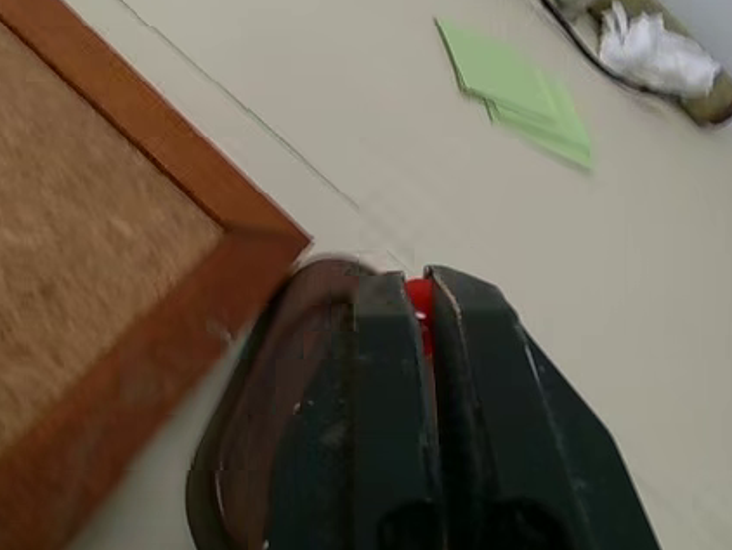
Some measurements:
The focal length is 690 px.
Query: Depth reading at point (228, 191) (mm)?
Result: Approx. 173 millimetres.
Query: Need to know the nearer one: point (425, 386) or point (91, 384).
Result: Point (425, 386).
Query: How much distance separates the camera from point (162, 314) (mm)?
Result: Approx. 144 millimetres.
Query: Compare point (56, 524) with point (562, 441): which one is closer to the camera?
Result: Point (562, 441).
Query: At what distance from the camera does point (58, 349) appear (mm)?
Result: Approx. 126 millimetres.
